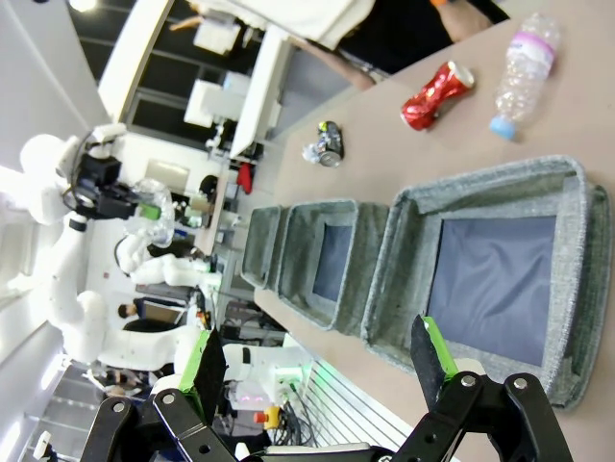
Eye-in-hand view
1. Tell me: the surface at <340, 138> or the surface at <310, 95>, which is nearer the camera? Answer in a sentence.
The nearer to the camera, of the surface at <340, 138> and the surface at <310, 95>, is the surface at <340, 138>.
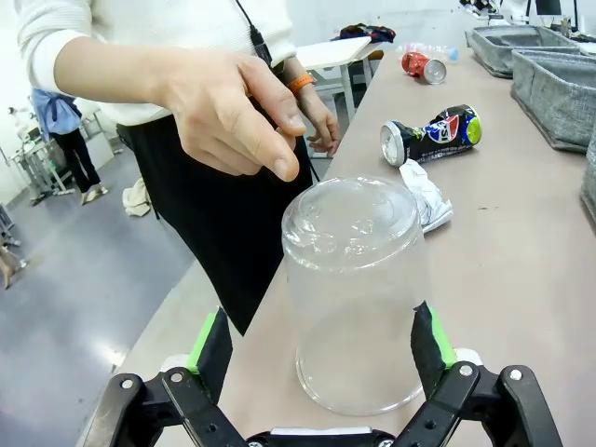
2. Tell me: the surface at <344, 30> or the surface at <313, 66>, which is nearer the camera? Answer in a sentence.
The nearer to the camera, of the surface at <344, 30> and the surface at <313, 66>, is the surface at <313, 66>.
